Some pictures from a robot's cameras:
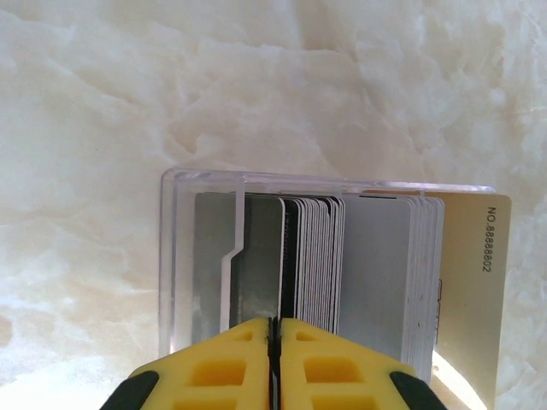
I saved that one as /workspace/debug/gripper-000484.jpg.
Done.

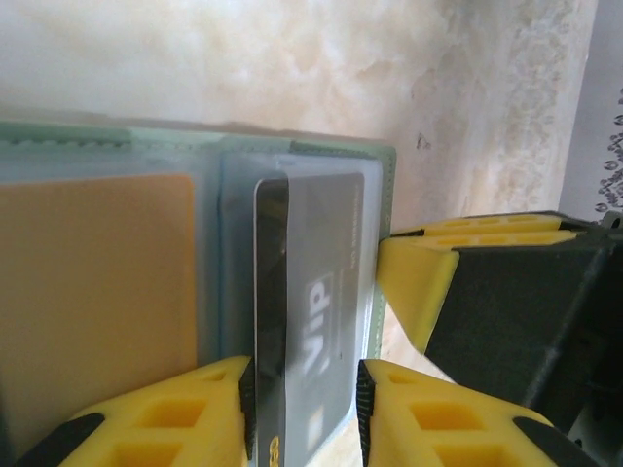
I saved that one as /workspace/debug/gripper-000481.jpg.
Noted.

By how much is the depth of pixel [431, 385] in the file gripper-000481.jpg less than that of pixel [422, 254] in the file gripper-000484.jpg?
0.035 m.
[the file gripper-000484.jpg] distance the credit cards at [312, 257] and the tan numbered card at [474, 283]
0.075 m.
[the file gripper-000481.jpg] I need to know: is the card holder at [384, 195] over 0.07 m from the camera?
Yes.
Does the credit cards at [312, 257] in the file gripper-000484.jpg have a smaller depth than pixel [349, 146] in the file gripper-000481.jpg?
Yes.
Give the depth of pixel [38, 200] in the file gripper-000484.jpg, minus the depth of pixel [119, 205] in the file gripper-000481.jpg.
0.057 m.
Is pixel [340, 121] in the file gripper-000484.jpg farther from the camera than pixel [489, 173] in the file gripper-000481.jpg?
No.
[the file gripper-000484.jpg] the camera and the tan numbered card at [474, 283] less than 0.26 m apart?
Yes.
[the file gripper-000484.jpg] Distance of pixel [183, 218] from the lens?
0.143 m.
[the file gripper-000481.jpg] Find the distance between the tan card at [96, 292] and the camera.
0.063 m.
